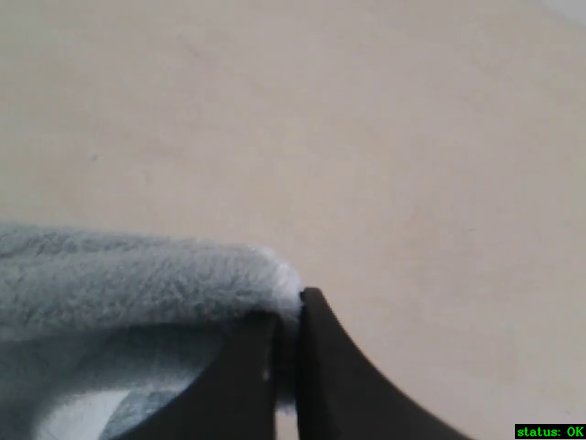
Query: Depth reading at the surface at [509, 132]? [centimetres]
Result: 43.9
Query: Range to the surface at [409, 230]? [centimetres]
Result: 37.6
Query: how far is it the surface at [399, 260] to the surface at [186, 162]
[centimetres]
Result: 18.5
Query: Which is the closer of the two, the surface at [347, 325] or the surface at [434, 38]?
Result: surface at [347, 325]
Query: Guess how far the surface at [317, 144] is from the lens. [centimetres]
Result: 37.4
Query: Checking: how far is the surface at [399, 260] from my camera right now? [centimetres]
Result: 36.5
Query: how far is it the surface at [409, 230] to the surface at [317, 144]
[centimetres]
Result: 10.5
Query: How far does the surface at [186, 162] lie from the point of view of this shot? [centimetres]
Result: 33.6
